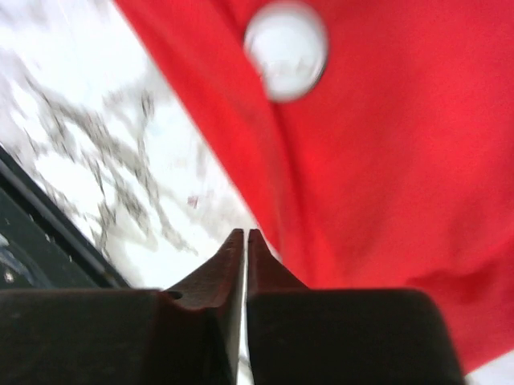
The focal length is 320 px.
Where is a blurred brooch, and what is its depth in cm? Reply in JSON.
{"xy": [286, 50], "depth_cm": 15.2}
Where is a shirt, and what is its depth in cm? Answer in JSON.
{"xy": [385, 160], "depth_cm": 17.0}
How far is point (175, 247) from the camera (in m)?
0.242
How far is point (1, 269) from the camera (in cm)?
29.6
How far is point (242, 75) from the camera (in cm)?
16.0
